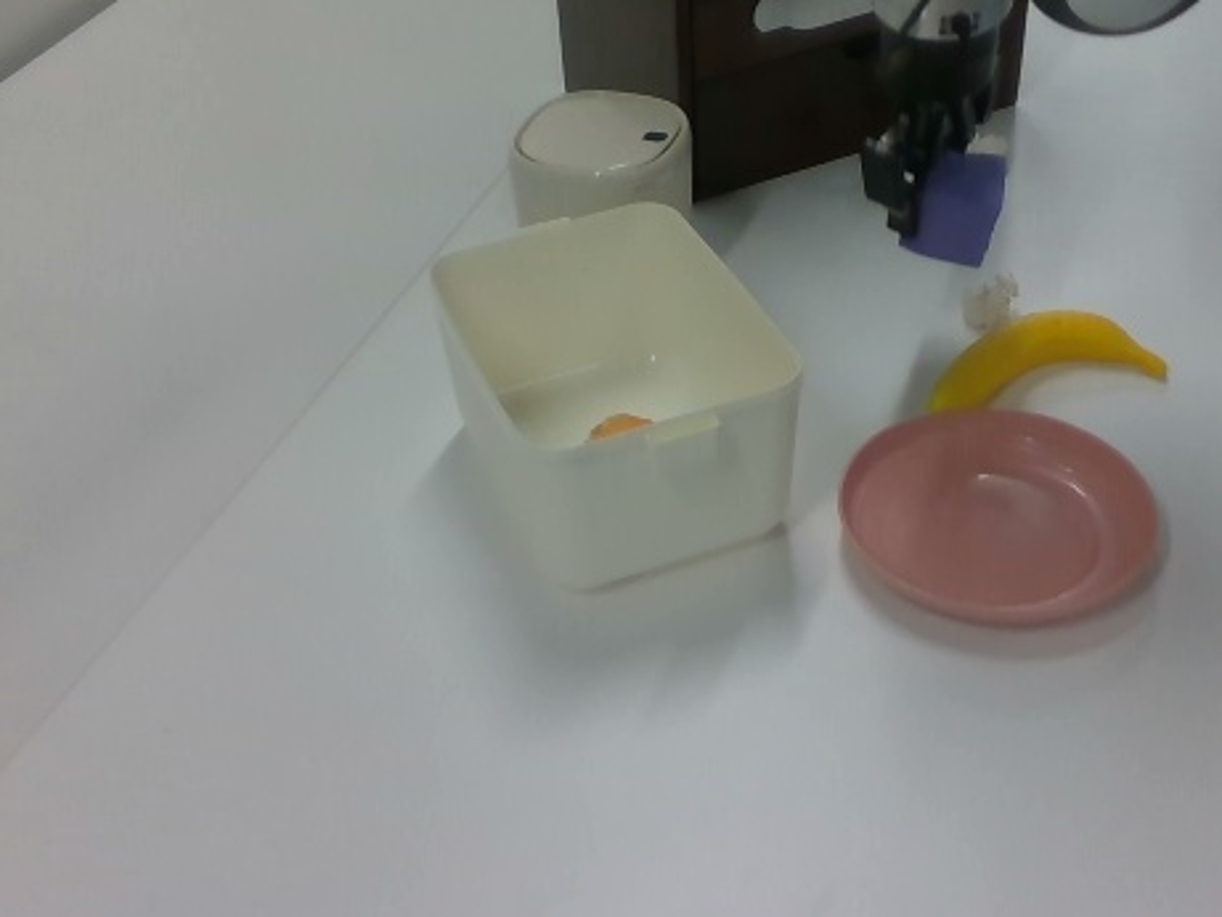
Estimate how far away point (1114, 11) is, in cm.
86.0
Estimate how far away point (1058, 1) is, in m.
0.87
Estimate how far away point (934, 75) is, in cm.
102.1
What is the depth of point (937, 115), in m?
1.06
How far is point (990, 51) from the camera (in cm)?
102.2
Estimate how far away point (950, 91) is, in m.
1.03
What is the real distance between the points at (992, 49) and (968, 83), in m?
0.03
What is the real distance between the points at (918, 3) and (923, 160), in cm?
13.3
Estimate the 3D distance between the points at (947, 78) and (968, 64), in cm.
1.5
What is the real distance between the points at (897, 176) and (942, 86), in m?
0.07
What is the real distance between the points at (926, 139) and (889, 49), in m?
0.07
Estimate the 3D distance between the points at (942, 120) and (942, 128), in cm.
0.5
